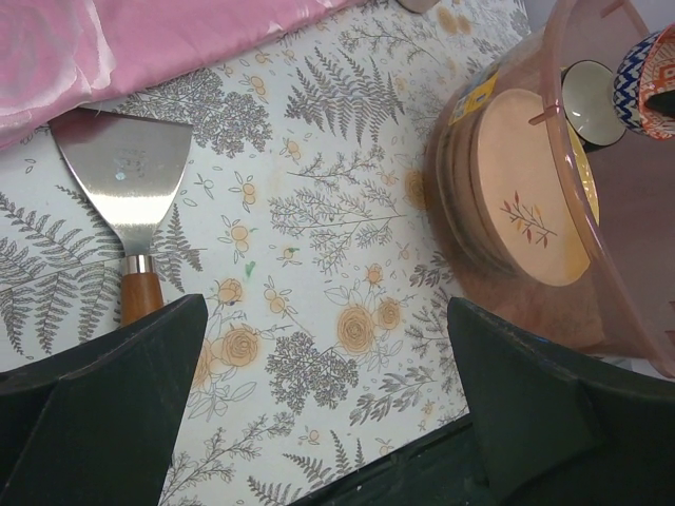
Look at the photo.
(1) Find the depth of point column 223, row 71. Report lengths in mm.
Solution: 324 mm.
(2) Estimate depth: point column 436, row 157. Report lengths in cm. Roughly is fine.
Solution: 42 cm.
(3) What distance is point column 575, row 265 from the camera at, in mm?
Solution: 435 mm.
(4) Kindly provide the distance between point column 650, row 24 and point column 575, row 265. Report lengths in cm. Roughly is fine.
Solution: 44 cm.
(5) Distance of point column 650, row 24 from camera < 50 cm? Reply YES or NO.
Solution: NO.
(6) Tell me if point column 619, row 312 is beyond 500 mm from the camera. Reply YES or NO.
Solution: NO.
